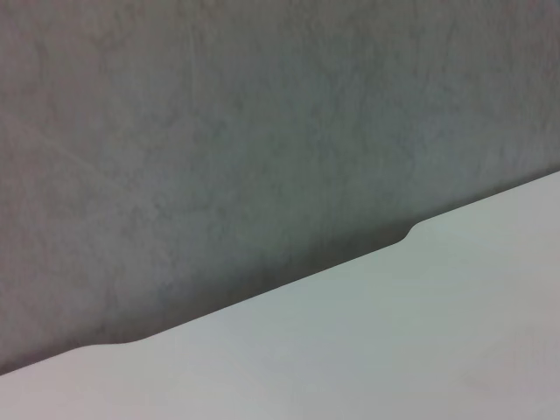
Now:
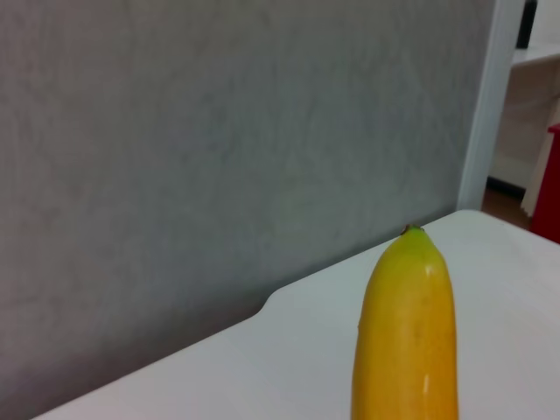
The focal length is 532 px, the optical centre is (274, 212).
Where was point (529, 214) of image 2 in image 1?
out of view
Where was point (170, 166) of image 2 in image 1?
[320, 84]
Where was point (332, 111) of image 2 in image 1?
[474, 34]
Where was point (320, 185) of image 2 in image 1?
[462, 114]
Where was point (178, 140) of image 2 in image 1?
[328, 57]
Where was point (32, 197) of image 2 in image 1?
[206, 105]
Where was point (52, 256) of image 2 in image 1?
[221, 165]
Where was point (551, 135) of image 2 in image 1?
out of view
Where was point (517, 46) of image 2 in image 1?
out of view
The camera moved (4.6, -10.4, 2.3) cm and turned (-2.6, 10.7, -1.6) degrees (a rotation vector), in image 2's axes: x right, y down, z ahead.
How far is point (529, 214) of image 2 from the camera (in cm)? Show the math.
In image 1: out of view, so can't triangulate
Depth ≈ 186.9 cm
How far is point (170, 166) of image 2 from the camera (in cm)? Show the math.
In image 1: (320, 84)
Lens distortion: small
Without the rotation = (320, 84) rotated by (2.6, -10.7, 1.6) degrees = (224, 58)
Parallax in y = 58 - 166 = -108 px
Pixels from centre = 58 - 212 = -154 px
Depth = (focal length · move down - pixels from centre · move ahead) / parallax = (532 · (-10.4) - (-154) · 2.3) / (-108) = (-5532.8 - (-354.2)) / (-108) = -5178.6 / (-108) = 48.0 cm
